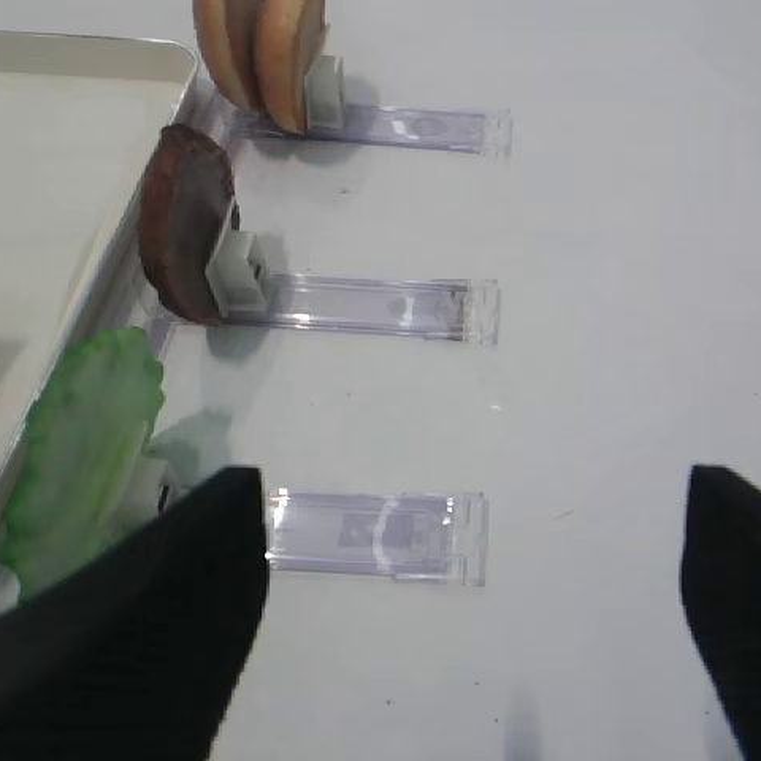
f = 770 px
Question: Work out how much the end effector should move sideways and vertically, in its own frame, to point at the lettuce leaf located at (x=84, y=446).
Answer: left 131mm; down 56mm

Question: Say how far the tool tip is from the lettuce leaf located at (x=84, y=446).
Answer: 192mm

